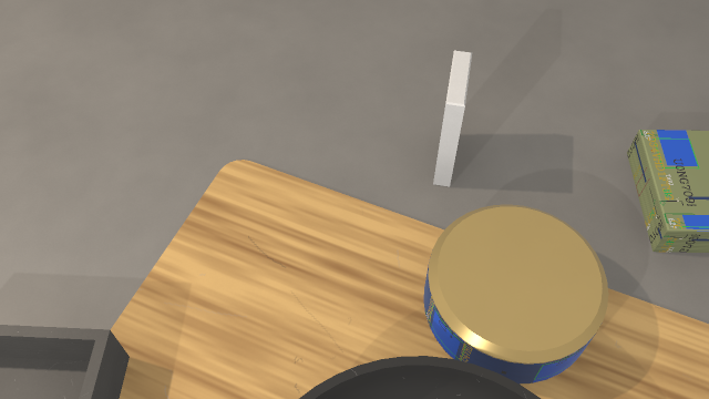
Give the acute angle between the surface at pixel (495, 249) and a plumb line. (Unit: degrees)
90 deg

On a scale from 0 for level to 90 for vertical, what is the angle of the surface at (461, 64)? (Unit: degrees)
0 deg

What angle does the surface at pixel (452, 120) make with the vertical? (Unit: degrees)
0 deg

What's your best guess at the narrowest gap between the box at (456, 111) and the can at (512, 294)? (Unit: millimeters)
37mm

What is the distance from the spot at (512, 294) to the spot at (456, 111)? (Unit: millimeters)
95mm

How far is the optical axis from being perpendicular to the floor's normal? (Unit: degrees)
55 deg

